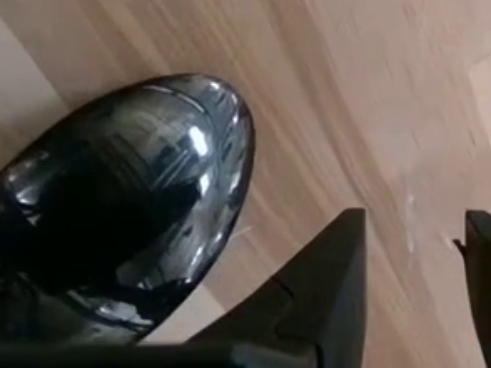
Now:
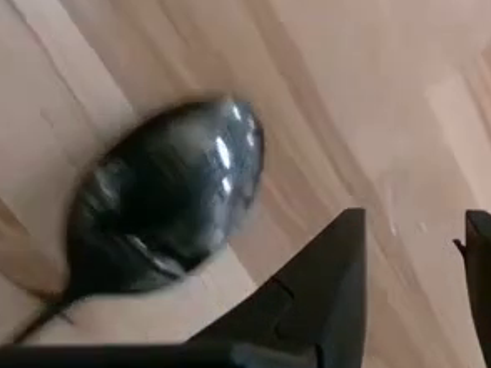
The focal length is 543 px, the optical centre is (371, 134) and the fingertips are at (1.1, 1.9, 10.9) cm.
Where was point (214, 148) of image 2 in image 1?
[184, 134]
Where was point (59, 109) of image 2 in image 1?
out of view
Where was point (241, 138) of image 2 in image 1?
[223, 122]
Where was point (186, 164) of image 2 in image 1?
[140, 156]
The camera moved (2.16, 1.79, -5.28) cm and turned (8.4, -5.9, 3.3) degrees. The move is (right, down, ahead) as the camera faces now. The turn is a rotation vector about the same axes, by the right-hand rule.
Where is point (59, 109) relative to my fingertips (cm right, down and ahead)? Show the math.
Match in image 1: out of view, so can't triangulate
Depth ≈ 15.6 cm
Right of the camera = (x - centre x) · depth / focal length = (59 - 371) · 15.6 / 543 = -9.0 cm
Down from the camera = (y - centre y) · depth / focal length = (109 - 134) · 15.6 / 543 = -0.7 cm
From the fingertips = (right, down, depth) - fingertips = (-9.0, -0.7, 15.6) - (1.1, 1.9, 10.9) = (-10.1, -2.6, 4.7) cm
Between the fingers? no
